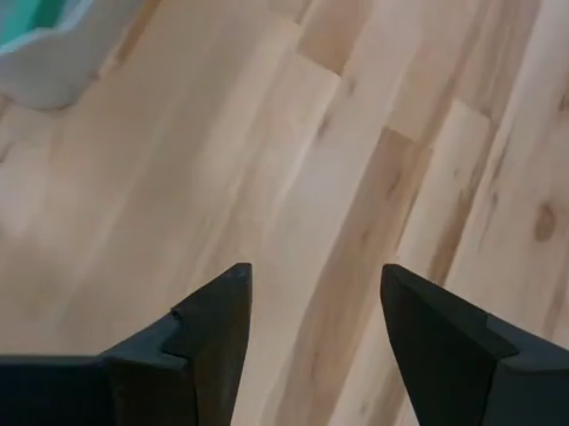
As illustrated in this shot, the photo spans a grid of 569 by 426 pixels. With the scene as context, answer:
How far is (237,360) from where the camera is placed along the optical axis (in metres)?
0.087

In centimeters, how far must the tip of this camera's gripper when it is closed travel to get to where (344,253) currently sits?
15.9

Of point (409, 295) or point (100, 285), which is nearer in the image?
point (409, 295)

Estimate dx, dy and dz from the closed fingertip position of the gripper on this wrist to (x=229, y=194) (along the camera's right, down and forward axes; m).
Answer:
(-0.048, -0.032, 0.146)

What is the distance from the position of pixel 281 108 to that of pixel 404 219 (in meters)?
0.119

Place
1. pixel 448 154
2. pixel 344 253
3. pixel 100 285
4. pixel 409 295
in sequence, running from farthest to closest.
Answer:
pixel 448 154
pixel 344 253
pixel 100 285
pixel 409 295

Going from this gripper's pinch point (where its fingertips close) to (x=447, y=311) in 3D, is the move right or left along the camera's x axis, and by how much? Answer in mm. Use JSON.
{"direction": "right", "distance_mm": 21}

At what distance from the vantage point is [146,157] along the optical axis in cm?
24.8

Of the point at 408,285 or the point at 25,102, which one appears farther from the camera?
the point at 25,102

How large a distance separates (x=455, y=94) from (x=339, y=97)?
0.097 metres

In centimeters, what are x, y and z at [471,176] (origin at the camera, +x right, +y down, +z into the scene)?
(14.4, -2.8, 29.4)

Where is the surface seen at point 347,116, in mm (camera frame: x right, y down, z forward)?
(46, -70, 280)

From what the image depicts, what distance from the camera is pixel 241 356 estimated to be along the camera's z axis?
90 mm

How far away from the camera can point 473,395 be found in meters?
0.066

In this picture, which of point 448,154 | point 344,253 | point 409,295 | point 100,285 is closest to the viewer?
point 409,295

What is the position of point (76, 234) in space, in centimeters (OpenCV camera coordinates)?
(-12.7, 1.3, 23.4)

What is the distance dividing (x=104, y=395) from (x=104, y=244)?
222 mm

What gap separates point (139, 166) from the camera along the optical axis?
9.71 inches

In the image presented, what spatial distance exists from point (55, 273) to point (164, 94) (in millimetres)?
132

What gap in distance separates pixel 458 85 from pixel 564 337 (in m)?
0.213

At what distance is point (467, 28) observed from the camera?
1.022 feet

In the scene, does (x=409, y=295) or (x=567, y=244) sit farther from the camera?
(x=567, y=244)

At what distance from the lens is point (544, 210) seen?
0.302m

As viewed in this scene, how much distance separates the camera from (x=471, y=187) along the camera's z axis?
292mm

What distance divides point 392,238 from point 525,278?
0.374 ft

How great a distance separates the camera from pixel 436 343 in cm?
7.7

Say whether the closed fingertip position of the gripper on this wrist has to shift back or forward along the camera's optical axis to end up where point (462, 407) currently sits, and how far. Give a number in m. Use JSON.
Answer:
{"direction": "back", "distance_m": 0.041}
